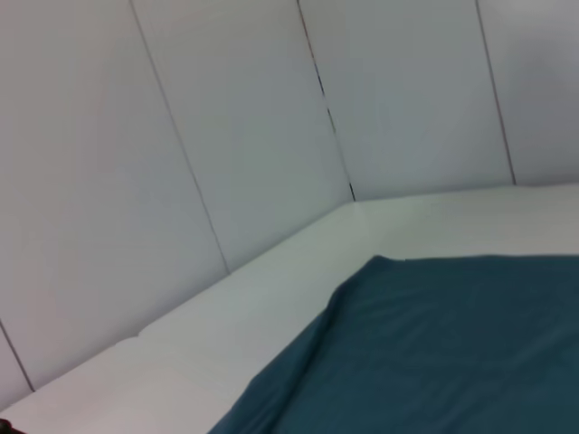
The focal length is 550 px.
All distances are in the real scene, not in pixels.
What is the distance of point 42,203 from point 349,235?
0.515 m

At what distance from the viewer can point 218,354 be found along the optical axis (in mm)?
691

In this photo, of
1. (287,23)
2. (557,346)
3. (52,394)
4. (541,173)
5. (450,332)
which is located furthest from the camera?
(287,23)

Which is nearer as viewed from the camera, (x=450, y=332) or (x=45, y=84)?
(x=450, y=332)

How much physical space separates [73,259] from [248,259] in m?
0.335

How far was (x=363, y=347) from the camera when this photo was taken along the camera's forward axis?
1.922 ft

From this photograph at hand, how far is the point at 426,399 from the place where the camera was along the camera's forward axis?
46.8 centimetres

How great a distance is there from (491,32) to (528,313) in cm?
53.9

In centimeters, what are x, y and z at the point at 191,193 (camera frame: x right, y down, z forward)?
(-18.4, -4.4, 97.8)

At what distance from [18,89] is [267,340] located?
19.57 inches

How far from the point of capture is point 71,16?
83.1 centimetres

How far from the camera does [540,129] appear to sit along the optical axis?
0.904 metres

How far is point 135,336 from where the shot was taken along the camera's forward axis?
855 mm

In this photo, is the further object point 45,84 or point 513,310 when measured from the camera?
point 45,84

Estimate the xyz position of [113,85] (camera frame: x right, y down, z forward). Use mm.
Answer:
(-288, -212, 878)

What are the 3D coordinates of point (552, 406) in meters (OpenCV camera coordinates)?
(0.192, 0.140, 0.411)

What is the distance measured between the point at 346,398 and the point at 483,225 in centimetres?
43.6

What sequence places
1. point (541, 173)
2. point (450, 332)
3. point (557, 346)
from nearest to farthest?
1. point (557, 346)
2. point (450, 332)
3. point (541, 173)

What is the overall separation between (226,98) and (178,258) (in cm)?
31.5

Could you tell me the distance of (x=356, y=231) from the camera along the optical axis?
1027mm

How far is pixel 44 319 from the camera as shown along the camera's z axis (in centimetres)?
80.3

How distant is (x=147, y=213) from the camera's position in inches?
36.13

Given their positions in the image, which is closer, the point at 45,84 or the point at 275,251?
the point at 45,84
